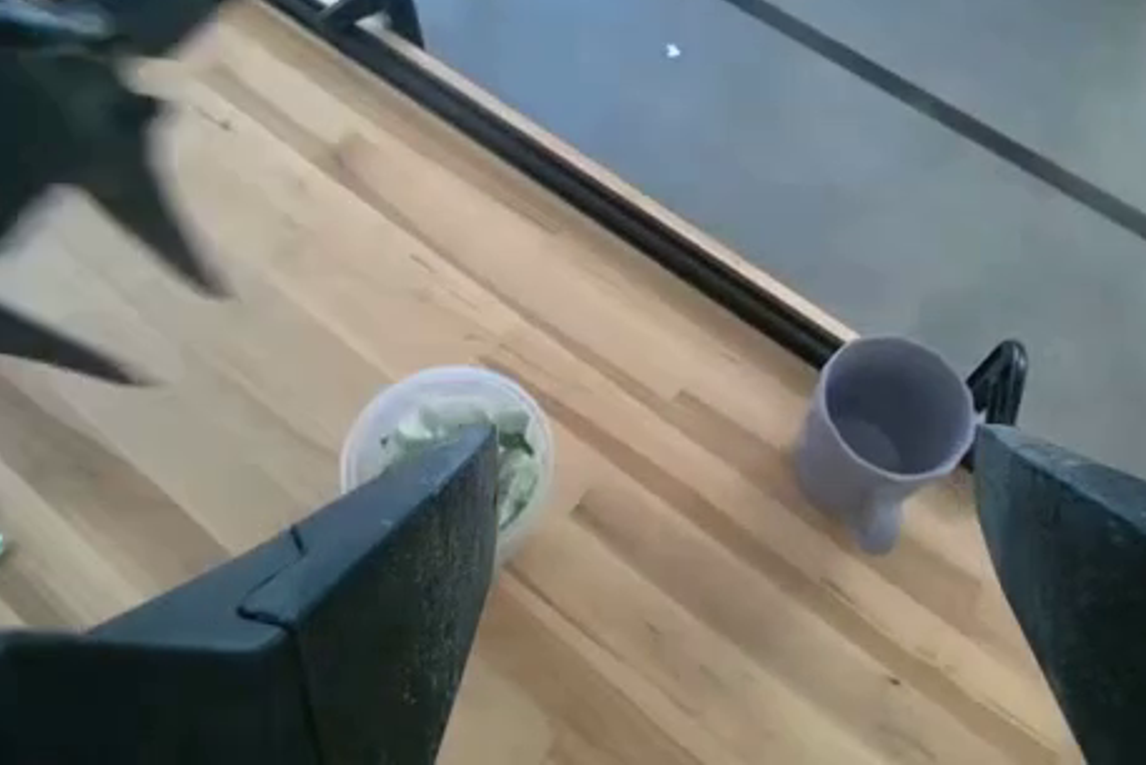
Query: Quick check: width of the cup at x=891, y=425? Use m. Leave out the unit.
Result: 0.114
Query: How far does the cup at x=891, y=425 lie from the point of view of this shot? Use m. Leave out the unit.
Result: 0.500
